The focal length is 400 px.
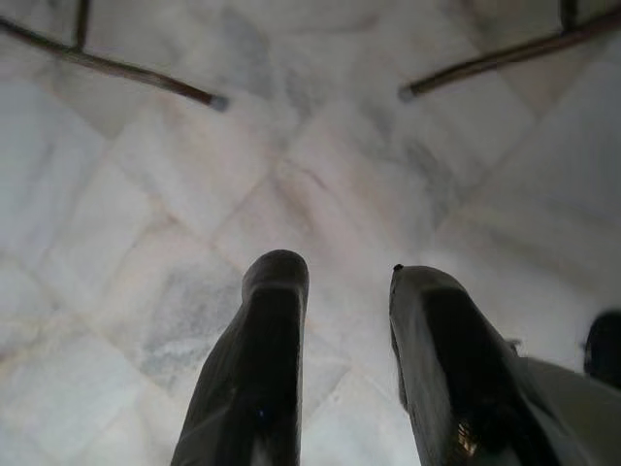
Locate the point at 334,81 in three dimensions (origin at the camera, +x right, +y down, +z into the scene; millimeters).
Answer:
(35, -254, 666)

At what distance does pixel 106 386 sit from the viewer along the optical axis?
27.30 inches

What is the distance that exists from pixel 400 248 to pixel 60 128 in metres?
0.708

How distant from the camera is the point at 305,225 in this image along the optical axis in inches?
25.84

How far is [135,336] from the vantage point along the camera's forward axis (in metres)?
0.691

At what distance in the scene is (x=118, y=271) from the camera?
70.4cm

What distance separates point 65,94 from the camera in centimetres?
80.1

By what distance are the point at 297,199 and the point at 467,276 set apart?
0.297 m

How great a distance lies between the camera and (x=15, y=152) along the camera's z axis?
0.809 meters

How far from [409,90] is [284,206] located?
10.99 inches

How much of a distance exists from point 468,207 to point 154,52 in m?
0.643

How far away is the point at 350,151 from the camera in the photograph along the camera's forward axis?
2.144 ft

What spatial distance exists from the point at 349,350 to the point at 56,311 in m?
0.538

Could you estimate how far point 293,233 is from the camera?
0.658m

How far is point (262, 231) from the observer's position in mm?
666

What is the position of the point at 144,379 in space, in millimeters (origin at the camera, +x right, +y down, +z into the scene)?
(-295, 256, 683)

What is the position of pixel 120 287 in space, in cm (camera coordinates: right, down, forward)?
(-34.4, 10.0, 70.1)

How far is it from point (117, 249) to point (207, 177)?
210 millimetres
